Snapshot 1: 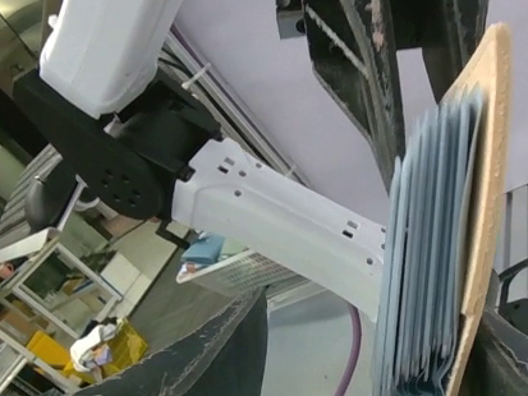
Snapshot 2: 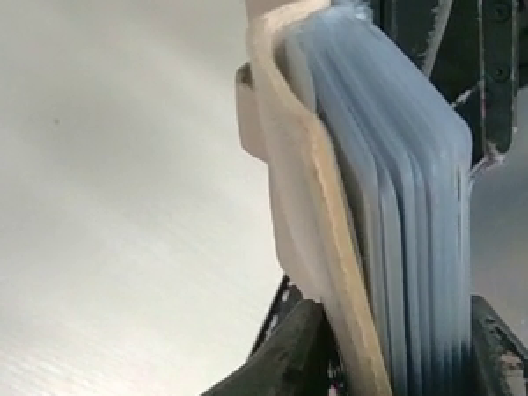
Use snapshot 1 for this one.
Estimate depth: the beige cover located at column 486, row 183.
Approx. 97 mm.

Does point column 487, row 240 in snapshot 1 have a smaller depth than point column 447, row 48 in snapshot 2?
Yes.

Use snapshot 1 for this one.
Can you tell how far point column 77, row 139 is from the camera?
Approx. 404 mm.

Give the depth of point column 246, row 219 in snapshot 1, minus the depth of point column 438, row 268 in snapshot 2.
305 mm.

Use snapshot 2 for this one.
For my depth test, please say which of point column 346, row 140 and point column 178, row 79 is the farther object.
Point column 178, row 79.

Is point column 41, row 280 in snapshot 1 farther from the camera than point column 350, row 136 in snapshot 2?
Yes.

